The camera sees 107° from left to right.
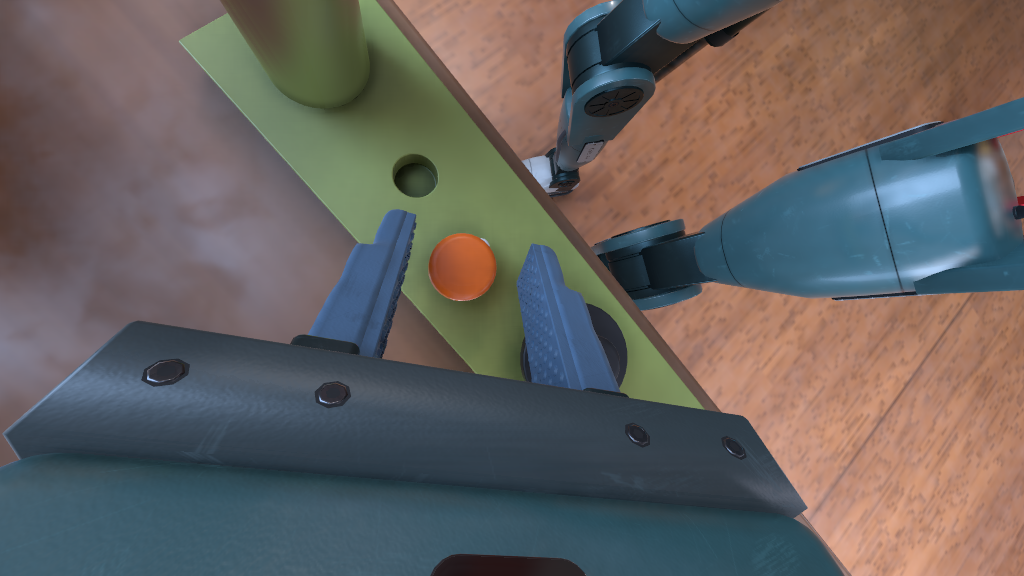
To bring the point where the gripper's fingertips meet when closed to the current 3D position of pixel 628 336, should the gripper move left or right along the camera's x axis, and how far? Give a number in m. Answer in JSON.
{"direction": "right", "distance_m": 0.078}

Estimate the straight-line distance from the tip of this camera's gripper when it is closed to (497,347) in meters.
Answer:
0.06

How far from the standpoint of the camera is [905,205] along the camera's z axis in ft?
0.80

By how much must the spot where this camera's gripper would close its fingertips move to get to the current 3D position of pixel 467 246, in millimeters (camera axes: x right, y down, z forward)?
(-2, -2, 6)

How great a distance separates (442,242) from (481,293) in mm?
26

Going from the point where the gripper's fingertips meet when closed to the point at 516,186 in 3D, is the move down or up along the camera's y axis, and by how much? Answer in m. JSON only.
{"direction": "up", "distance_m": 0.036}

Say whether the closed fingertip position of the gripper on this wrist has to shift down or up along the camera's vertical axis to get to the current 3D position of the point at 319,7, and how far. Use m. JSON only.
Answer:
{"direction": "up", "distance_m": 0.072}

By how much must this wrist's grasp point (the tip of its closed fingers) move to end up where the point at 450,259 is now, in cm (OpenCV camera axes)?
(-0.8, 0.3, 0.4)

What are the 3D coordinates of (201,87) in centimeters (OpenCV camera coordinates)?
(-14.3, -9.3, 17.8)

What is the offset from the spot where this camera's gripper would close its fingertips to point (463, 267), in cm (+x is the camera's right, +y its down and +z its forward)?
(-0.3, 0.6, 0.5)

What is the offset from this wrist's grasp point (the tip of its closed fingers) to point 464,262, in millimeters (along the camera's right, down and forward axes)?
(-3, 4, 5)

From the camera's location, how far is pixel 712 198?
111.3cm

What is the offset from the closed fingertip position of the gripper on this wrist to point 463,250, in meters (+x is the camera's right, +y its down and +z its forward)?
(-0.003, -0.001, 0.005)

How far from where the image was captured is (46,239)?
16.1cm

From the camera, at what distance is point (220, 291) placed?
17.6 cm

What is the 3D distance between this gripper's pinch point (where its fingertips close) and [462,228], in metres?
0.04

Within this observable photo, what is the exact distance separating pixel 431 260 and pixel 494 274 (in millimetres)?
26

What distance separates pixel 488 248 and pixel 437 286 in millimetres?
26

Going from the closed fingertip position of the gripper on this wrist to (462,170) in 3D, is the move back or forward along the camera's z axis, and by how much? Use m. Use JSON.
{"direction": "forward", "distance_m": 0.035}

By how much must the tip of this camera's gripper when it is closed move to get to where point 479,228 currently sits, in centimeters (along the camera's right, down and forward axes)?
(0.1, -1.4, 3.6)
